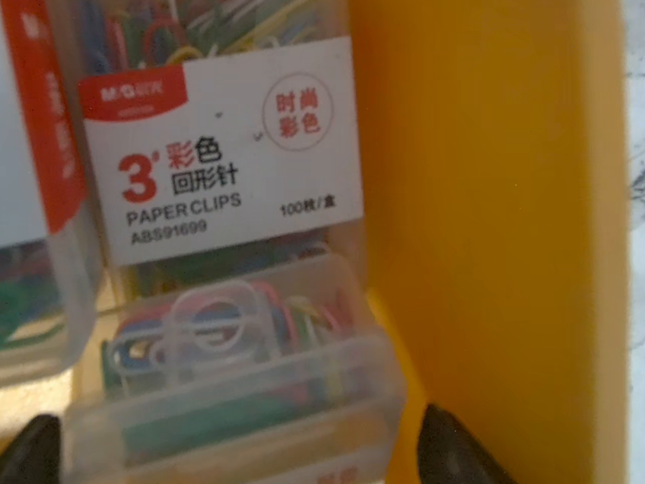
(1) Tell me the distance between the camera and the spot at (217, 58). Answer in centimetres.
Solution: 8.1 cm
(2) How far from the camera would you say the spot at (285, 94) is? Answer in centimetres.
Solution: 8.6 cm
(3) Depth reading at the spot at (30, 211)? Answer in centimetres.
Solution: 6.0 cm
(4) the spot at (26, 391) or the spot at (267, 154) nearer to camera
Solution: the spot at (267, 154)
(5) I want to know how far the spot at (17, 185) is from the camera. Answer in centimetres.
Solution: 5.9 cm
